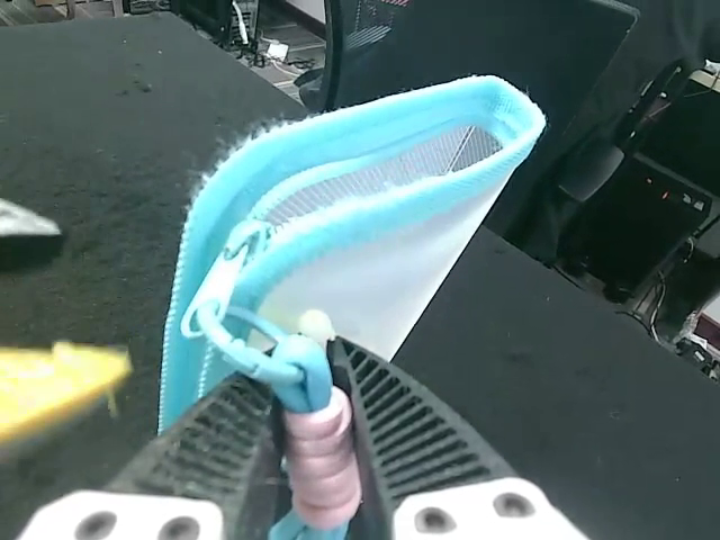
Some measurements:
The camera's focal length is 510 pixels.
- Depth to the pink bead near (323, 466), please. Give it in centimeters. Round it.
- 11cm.
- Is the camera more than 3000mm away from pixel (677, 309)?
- No.
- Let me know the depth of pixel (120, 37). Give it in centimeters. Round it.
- 55cm.
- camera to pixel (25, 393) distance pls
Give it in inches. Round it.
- 11in.
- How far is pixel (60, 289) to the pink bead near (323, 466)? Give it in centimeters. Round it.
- 28cm.
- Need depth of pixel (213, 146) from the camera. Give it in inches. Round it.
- 18in.
